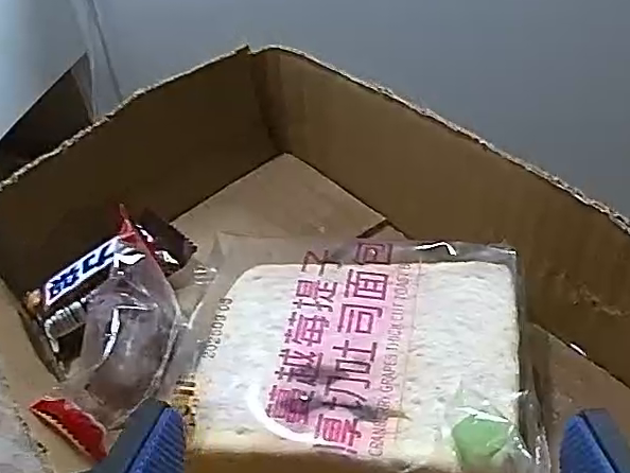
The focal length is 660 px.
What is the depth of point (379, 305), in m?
0.20
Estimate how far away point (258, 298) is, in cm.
20.9
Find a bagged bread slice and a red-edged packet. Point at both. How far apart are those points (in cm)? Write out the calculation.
Bagged bread slice: pixel (336, 382), depth: about 18.8 cm
Red-edged packet: pixel (53, 410), depth: about 17.7 cm
Difference across the image: about 8.6 cm
Depth difference = 18.8 - 17.7 = 1.1 cm
Distance = sqrt(difference across the image^2 + depth difference^2) = sqrt(8.6^2 + 1.1^2) = 8.7 cm
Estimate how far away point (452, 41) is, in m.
0.63
